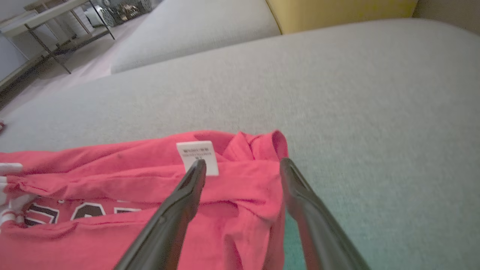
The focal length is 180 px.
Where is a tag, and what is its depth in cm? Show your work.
Position in the image: (194, 150)
Opposite edges: (182, 160), (215, 157)
Span in the image = √((215 - 182)² + (160 - 157)²) = 33 px
True span ≈ 2.6 cm
Distance = focal length × true span / span in the image = 180 × 2.6 / 33 = 14.2 cm
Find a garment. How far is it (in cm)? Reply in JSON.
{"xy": [120, 176], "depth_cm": 16.8}
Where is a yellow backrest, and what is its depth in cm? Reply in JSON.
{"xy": [302, 15], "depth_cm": 44.3}
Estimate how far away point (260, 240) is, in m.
0.12
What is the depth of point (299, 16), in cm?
44.7
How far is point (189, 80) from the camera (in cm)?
29.4
